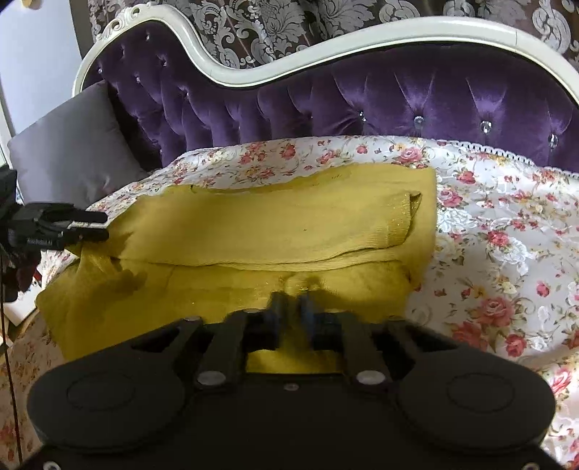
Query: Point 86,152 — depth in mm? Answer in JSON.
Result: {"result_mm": 502}
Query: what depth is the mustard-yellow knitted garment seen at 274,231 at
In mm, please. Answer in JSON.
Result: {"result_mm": 226}
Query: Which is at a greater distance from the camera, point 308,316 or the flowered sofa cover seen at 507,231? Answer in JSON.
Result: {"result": "flowered sofa cover seen at 507,231"}
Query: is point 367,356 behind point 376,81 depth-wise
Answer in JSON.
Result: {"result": false}
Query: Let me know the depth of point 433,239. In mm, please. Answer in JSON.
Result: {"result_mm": 176}
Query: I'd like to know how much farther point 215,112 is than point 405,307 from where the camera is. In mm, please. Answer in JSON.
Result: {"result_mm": 404}
